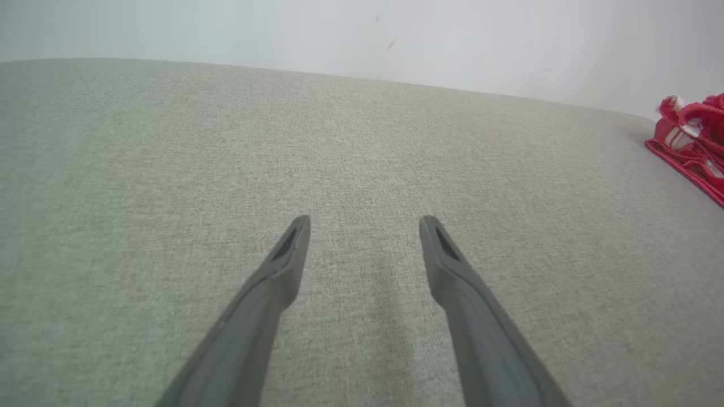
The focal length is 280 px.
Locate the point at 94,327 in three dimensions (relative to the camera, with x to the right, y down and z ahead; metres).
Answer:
(-0.098, 0.049, 0.097)

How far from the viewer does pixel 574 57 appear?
0.554 meters

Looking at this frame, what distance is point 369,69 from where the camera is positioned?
0.489 m

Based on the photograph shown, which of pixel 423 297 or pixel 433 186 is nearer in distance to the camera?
pixel 423 297

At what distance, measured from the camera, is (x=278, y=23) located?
41.5 cm

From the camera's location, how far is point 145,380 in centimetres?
9.0

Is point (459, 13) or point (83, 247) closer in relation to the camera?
point (83, 247)

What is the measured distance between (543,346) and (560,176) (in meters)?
0.152

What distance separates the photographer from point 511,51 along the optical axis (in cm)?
52.1

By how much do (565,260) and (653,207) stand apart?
0.464 ft

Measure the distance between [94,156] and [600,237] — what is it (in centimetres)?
31.5

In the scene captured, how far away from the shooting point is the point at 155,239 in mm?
123

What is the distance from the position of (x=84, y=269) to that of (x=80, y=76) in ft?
0.706

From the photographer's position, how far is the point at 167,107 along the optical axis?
19.7cm

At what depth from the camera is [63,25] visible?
0.355 meters

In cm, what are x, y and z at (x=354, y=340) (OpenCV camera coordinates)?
(-0.2, 5.8, 11.0)

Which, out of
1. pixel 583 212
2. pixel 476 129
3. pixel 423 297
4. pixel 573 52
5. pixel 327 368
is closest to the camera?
pixel 327 368

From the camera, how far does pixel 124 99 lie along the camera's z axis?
0.198 meters

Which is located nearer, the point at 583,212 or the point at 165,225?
the point at 165,225

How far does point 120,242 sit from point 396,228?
13.0cm

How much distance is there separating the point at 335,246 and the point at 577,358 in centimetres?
12.3

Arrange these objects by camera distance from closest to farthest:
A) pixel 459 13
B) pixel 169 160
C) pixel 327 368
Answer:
pixel 327 368 < pixel 169 160 < pixel 459 13

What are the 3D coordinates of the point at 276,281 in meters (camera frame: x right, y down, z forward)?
(-0.024, 0.024, 0.079)
